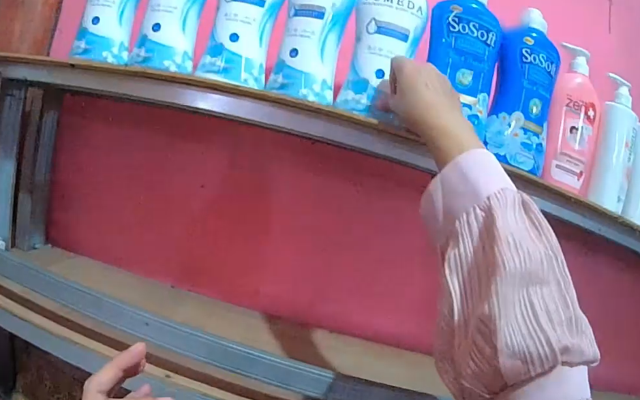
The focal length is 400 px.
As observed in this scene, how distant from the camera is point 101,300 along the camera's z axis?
41.0 cm

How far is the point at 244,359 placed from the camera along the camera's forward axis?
40.5cm

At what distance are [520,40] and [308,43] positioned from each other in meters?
0.288

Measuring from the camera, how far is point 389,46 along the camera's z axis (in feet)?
1.514

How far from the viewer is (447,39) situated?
1.499ft

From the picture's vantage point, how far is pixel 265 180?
0.680 m

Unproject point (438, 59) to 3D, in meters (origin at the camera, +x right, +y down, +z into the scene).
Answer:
(0.154, -0.174, 0.466)

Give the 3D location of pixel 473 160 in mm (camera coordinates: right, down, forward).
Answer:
(125, -33, 305)

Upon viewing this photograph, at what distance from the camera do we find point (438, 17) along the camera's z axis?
456 mm

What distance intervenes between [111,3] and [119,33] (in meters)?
0.047

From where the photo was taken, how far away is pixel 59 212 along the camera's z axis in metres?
0.719

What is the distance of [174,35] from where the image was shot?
0.452 metres

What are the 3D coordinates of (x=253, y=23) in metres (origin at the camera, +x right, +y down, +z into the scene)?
(-0.075, -0.226, 0.470)

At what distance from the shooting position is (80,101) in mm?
652
